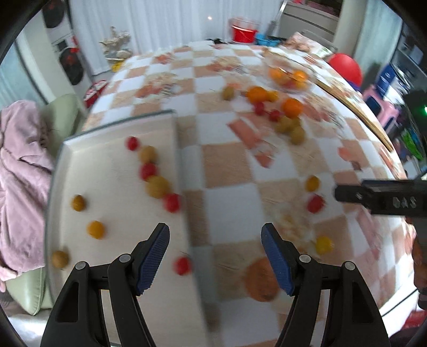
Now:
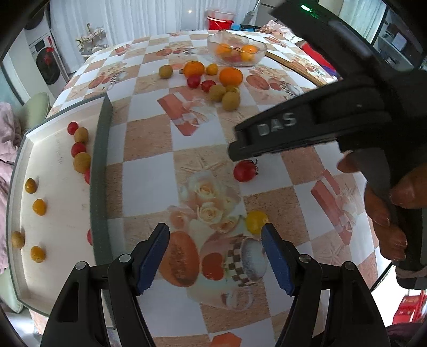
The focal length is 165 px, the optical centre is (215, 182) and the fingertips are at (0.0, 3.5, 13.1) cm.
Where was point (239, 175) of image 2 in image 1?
[309, 206]
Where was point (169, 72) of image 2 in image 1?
[232, 94]
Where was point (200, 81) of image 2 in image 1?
[265, 108]
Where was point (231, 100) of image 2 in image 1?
[299, 134]
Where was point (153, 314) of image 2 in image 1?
[236, 326]
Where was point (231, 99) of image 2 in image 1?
[299, 133]
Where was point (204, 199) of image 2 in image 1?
[285, 228]
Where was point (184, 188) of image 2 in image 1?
[270, 219]
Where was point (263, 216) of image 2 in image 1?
[329, 241]
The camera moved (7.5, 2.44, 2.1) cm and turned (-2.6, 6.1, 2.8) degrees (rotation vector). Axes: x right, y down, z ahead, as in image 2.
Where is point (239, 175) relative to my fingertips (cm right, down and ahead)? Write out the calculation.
In image 1: (309, 206)
Lens distortion: too large to triangulate
Depth by eye ≈ 16.1 cm
Right of the camera = (x − centre x) × depth ÷ focal length = (239 − 215) × 16.1 ÷ 165 = 2.3 cm
Down from the camera = (y − centre y) × depth ÷ focal length = (175 − 182) × 16.1 ÷ 165 = -0.7 cm
Offset = (right, down, depth) − fingertips = (2.3, -0.7, 16.1) − (0.0, 3.5, 13.1) = (2.3, -4.2, 3.0) cm
Is that point where the fingertips would close? no
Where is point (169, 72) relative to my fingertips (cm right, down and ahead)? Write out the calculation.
In image 1: (232, 94)
Lens distortion: too large to triangulate
Depth by eye ≈ 22.9 cm
Right of the camera ≈ -7.9 cm
Down from the camera ≈ -18.8 cm
Offset = (right, down, depth) − fingertips = (-7.9, -18.8, 22.9) − (0.0, 3.5, 13.1) = (-7.9, -22.3, 9.8) cm
Is that point where the fingertips would close? no
